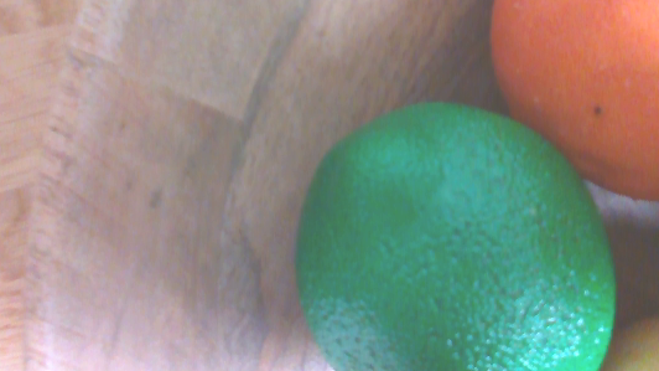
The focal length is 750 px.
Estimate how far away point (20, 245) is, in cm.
24.7
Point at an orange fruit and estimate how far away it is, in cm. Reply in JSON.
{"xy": [596, 14], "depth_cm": 14.0}
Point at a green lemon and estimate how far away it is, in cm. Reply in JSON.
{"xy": [456, 271], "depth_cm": 13.2}
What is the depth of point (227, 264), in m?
0.161
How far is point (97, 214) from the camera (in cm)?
13.4
